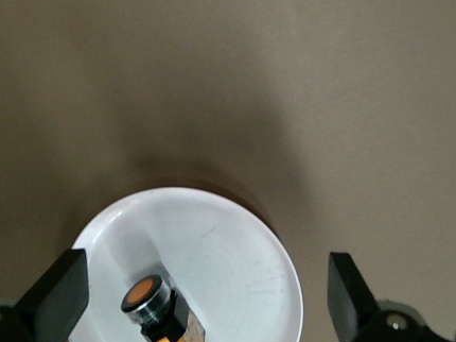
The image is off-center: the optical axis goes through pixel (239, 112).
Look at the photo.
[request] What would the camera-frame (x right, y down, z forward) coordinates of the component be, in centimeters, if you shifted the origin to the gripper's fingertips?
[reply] (-4.8, 7.7, 12.4)
